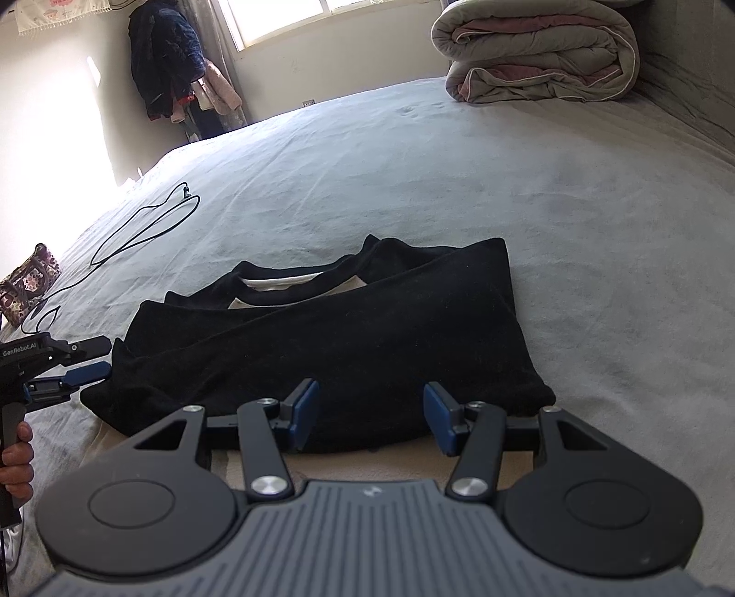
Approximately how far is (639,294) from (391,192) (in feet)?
0.99

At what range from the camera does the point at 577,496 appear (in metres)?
0.05

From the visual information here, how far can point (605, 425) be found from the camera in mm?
150

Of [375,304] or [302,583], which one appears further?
[375,304]

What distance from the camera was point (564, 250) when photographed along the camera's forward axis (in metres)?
0.25

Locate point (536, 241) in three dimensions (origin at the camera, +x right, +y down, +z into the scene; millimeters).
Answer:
(144, -54, 268)

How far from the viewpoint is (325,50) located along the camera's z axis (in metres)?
1.80

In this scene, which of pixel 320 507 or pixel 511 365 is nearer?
pixel 320 507

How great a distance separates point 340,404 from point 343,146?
554 mm

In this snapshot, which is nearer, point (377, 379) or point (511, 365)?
point (511, 365)

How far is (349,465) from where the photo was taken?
176mm

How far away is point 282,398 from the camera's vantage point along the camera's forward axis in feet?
0.68

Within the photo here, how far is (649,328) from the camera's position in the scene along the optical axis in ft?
0.58

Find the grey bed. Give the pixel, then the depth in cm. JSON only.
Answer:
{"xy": [597, 220], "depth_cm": 26.5}

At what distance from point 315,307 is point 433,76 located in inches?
86.60

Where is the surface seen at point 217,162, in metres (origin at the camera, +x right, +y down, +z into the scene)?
(-0.466, -0.434, 0.904)

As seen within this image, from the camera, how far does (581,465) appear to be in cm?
5.7

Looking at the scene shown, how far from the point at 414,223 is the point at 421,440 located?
22.5 centimetres
